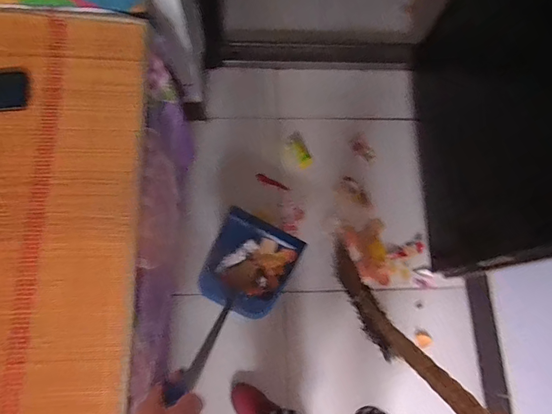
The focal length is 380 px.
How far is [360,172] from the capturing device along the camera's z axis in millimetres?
1312

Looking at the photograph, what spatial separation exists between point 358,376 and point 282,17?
5.034 feet

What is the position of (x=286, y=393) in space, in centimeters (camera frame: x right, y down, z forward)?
(3.1, 54.8, 110.5)

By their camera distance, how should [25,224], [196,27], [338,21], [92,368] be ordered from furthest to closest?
[338,21]
[196,27]
[25,224]
[92,368]

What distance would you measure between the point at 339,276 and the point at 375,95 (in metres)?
0.687

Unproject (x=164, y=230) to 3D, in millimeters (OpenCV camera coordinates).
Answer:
(-246, 52, 829)

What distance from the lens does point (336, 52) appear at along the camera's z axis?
1398 mm

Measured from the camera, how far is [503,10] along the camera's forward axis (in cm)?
114.4

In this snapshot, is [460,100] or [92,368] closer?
[92,368]

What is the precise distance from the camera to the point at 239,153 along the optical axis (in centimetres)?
129.1

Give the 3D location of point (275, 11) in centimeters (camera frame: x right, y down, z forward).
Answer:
(-0.1, -90.1, 173.5)

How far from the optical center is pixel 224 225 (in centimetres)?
107.0

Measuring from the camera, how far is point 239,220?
1.086m

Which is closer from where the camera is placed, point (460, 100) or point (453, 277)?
point (453, 277)

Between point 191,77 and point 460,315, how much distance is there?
1101 mm

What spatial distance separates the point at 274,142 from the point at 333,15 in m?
0.792

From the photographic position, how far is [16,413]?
580 mm

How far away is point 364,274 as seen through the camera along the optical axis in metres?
1.219

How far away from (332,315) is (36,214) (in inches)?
33.92

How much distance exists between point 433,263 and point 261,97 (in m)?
0.807

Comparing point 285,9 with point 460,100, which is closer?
point 460,100

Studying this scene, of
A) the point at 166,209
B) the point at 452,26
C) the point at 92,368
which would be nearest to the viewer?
the point at 92,368

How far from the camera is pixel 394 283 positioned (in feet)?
4.001
